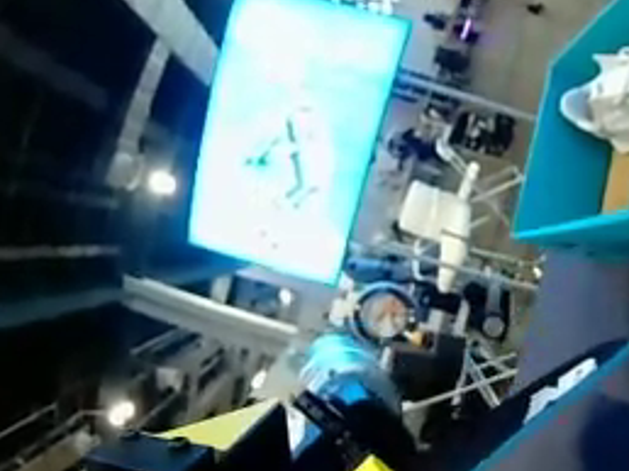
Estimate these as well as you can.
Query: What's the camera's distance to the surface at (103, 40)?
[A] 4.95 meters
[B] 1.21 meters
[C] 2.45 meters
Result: [A] 4.95 meters
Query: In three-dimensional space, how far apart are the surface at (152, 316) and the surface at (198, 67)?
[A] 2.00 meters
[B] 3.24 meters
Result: [B] 3.24 meters
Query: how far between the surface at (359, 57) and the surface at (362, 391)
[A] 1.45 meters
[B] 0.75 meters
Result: [A] 1.45 meters
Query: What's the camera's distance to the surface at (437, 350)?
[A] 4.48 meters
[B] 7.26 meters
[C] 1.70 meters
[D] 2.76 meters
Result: [D] 2.76 meters
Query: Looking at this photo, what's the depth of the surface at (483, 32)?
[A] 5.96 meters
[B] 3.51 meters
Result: [A] 5.96 meters
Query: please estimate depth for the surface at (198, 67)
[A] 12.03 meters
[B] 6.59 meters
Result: [B] 6.59 meters
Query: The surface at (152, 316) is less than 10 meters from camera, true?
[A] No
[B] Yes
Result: [B] Yes
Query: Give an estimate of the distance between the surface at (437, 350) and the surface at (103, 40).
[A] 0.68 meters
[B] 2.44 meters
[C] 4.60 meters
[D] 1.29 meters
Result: [C] 4.60 meters
